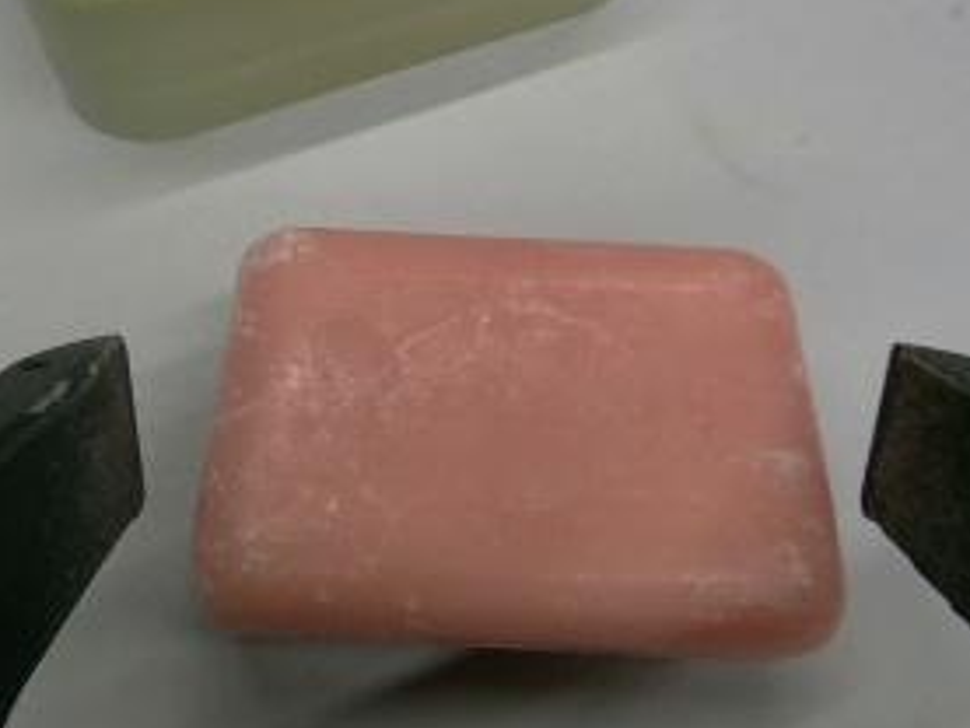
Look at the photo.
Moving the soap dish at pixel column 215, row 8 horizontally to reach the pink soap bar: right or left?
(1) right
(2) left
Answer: (1)
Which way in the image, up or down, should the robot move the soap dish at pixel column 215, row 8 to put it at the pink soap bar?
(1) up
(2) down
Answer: (2)
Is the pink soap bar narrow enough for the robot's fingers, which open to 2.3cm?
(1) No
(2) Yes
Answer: (1)
